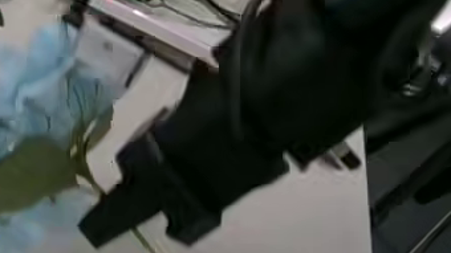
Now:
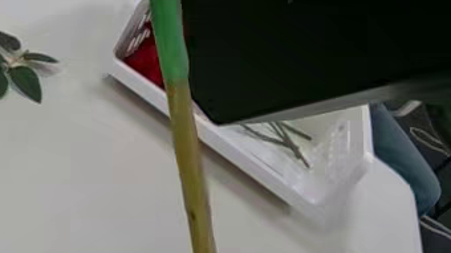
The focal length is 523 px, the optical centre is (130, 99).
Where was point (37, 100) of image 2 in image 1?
[0, 24]
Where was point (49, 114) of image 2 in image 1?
[9, 35]
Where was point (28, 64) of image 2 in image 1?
out of view
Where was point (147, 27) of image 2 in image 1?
out of view
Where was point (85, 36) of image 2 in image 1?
out of view
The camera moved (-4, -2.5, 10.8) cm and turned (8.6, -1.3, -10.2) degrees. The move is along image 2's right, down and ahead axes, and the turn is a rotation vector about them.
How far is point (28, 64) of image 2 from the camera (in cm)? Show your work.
In image 1: out of view, so can't triangulate
Depth by eye: about 65.0 cm
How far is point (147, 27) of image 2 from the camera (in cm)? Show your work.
In image 1: out of view, so can't triangulate
Depth by eye: about 75.7 cm
